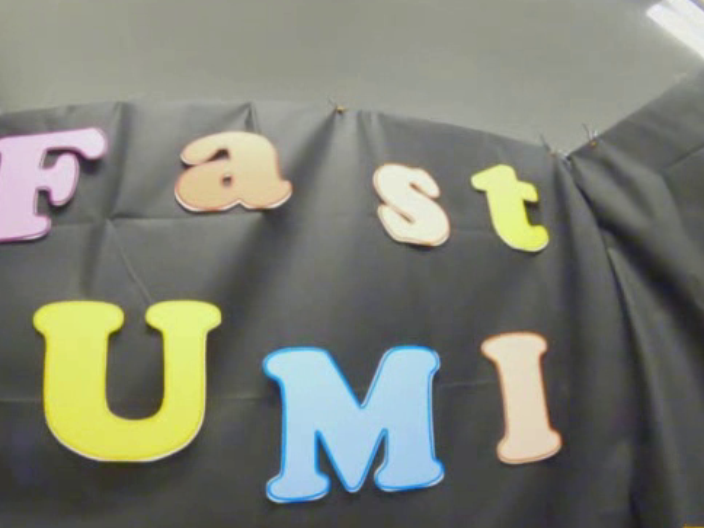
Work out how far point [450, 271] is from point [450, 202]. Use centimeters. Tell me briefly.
21.6 cm or so.
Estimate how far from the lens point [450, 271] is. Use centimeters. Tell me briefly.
107.8 cm from the camera.
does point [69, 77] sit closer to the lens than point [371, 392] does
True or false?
false
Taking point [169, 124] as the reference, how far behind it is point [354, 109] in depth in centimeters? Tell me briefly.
Around 16.6 cm deeper.
